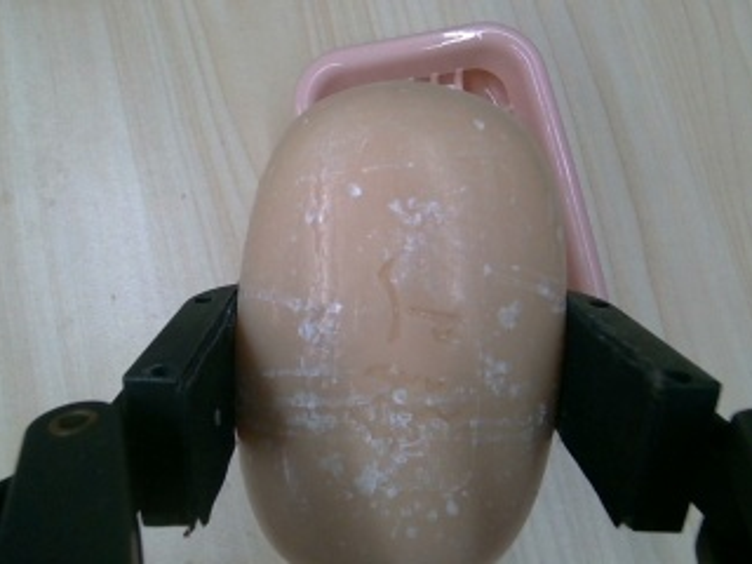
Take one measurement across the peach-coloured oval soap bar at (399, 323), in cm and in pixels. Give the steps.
True span ≈ 5.1 cm
Endpoints: (238, 323), (562, 323)
Span in pixels = 562 - 238 = 324 px
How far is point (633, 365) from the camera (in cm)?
6.9
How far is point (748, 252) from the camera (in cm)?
19.3
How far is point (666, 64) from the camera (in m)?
0.20
